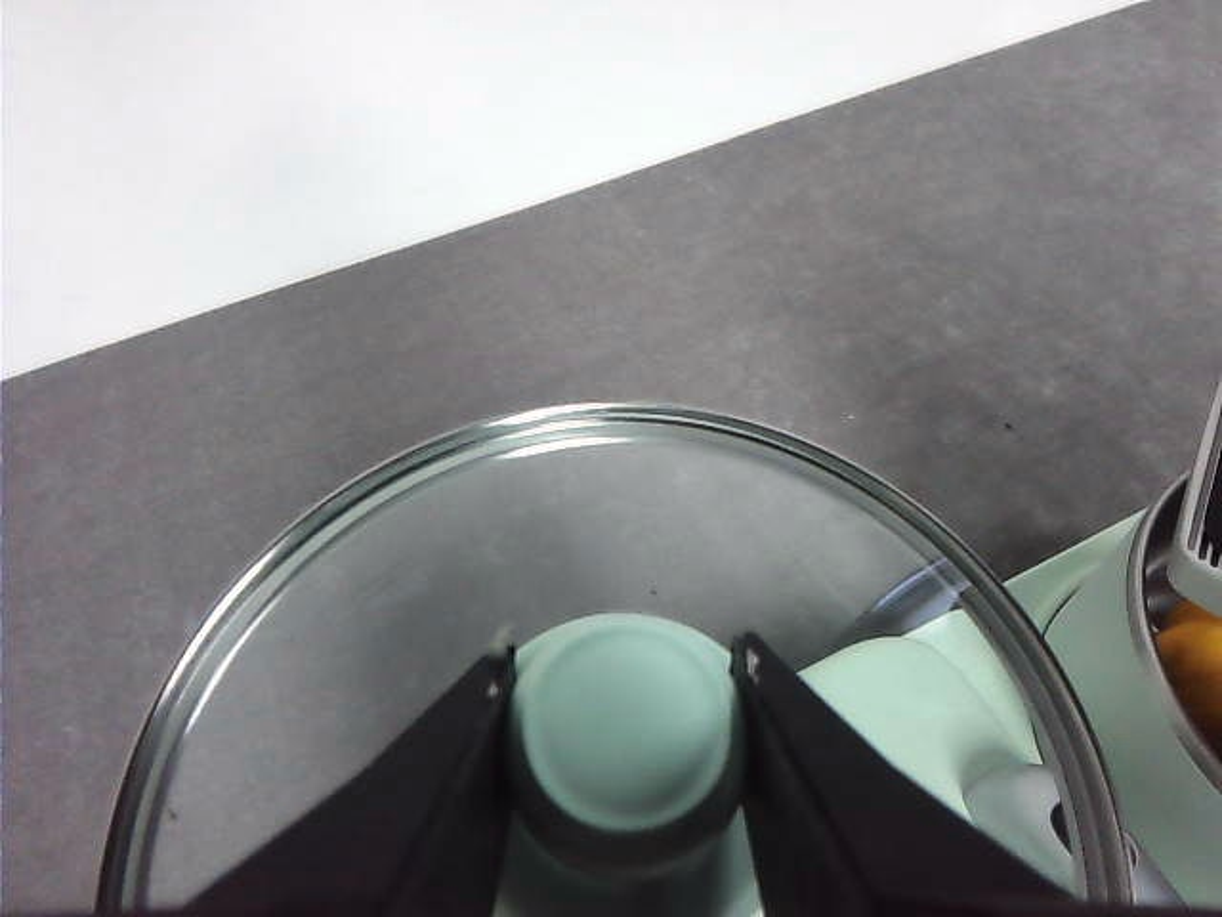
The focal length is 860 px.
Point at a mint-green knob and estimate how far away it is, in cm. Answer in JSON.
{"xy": [625, 744], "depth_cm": 10.1}
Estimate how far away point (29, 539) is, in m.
0.443
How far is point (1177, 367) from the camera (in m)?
0.511
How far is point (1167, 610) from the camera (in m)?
0.278
